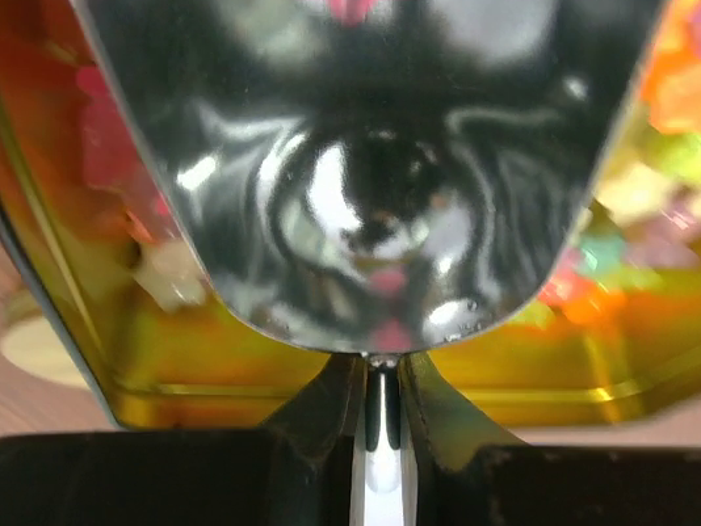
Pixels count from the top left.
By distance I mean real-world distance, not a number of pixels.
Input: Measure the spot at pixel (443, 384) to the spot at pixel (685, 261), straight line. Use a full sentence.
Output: The real-world distance between the spot at pixel (443, 384) and the spot at pixel (685, 261) is approximately 0.109 m.
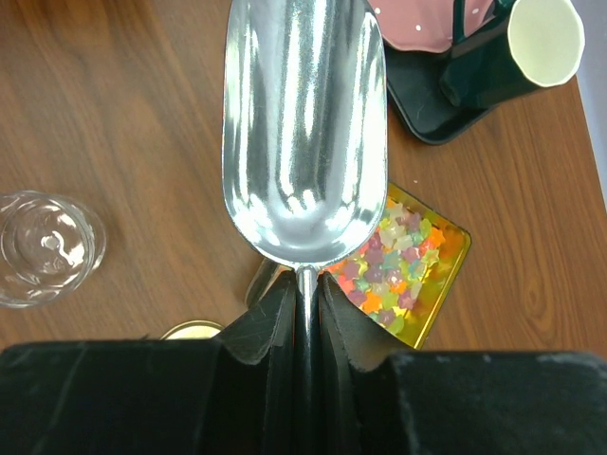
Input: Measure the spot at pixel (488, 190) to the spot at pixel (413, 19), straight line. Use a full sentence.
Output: The real-world distance between the spot at pixel (488, 190) and the spot at pixel (413, 19) is approximately 0.209 m.
